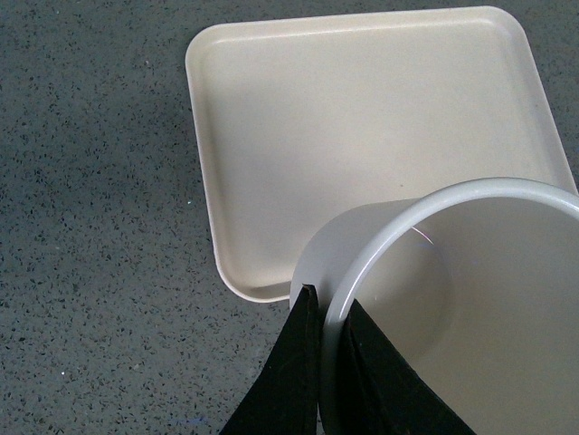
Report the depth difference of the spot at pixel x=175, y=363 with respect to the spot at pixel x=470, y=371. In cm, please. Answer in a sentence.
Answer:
In this image, the spot at pixel x=175, y=363 is behind the spot at pixel x=470, y=371 by roughly 8.8 cm.
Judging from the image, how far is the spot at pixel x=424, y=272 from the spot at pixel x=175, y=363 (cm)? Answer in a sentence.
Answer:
The 3D distance between the spot at pixel x=424, y=272 and the spot at pixel x=175, y=363 comes to 16.3 cm.
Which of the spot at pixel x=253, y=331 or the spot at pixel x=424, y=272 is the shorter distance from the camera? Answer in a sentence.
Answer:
Looking at the spot at pixel x=253, y=331 and the spot at pixel x=424, y=272, the camera sits closer to the spot at pixel x=424, y=272.
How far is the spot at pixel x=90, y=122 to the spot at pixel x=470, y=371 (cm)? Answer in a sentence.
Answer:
The distance separating the spot at pixel x=90, y=122 and the spot at pixel x=470, y=371 is roughly 27.5 cm.
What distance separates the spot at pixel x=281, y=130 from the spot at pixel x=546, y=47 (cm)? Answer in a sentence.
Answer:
The straight-line distance between the spot at pixel x=281, y=130 and the spot at pixel x=546, y=47 is 27.1 cm.
